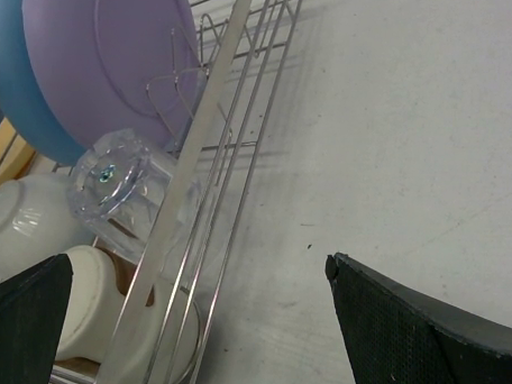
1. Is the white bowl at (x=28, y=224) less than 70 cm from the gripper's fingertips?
Yes.
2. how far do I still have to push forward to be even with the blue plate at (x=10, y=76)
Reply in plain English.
19.2 cm.
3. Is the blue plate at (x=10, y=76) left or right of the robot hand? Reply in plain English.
For the blue plate at (x=10, y=76), it's left.
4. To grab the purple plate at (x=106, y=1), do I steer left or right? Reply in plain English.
Left, that's it.
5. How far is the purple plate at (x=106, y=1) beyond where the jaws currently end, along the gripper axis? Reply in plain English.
Around 22.6 cm forward.
